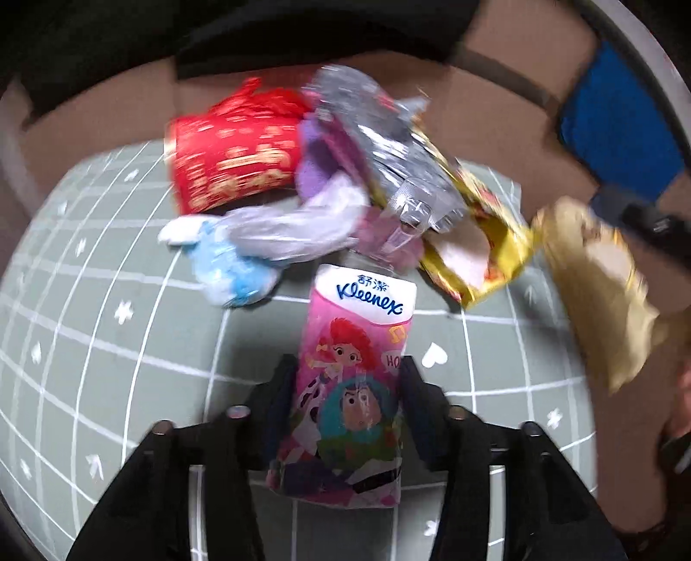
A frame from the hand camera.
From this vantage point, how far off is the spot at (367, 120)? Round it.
It's roughly 9 cm from the lens.
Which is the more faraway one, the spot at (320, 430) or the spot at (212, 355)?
The farther one is the spot at (212, 355).
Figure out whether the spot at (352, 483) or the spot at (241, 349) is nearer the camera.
That would be the spot at (352, 483).
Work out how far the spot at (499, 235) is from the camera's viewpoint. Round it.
13 cm or so.
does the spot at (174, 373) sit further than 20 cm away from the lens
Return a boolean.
false
